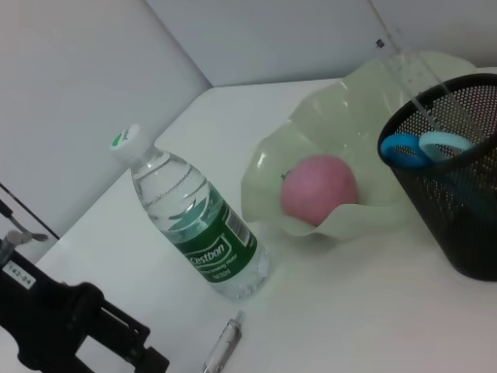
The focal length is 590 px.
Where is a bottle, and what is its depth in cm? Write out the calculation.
Pixel: (181, 201)
Edges: (119, 133), (259, 289)
Apparent size = √((259 − 119)² + (289 − 133)²) = 210 px
Actual size ≈ 18.1 cm
Distance from the camera = focal length × actual size / apparent size = 590 × 18.1 / 210 = 50.9 cm
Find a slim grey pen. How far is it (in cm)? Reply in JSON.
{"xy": [228, 340], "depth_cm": 48.1}
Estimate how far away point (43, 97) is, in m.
0.900
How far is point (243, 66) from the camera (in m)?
0.879
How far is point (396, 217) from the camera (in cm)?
42.4
